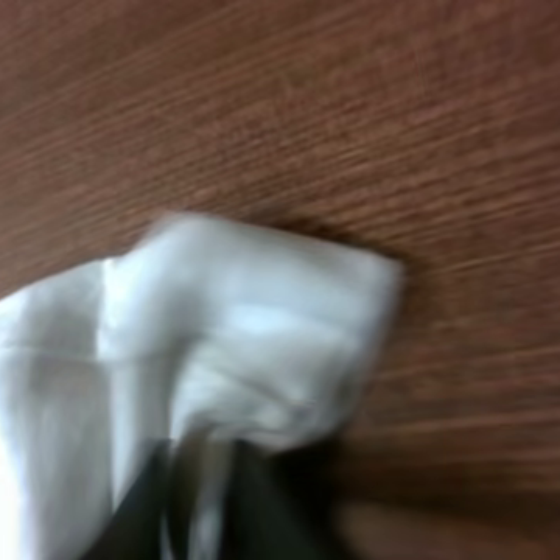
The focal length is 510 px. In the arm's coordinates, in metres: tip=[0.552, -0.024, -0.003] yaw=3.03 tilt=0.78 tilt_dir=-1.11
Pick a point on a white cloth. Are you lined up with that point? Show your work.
White cloth: at (187, 343)
Where the gripper would land, going straight down: (229, 458)
Error right in the image ≈ -0.007 m
Error up in the image ≈ 0.022 m
Image right, in the arm's axes = (cos(yaw), sin(yaw)) = (cos(3.03), sin(3.03)) = (-0.994, 0.111)
Image up, in the arm's axes = (-sin(yaw), cos(yaw)) = (-0.111, -0.994)
Move = error right × image right + error up × image up = -0.007 × (-0.994, 0.111) + 0.022 × (-0.111, -0.994) = (0.005, -0.023) m
Target = tip + move = (0.552, -0.024) + (0.005, -0.023) = (0.557, -0.047) m
Distance to move = √(0.005² + (-0.023)²) = 0.024 m
Lined up (within 0.02 m)? 0.024 ≥ 0.02, so no
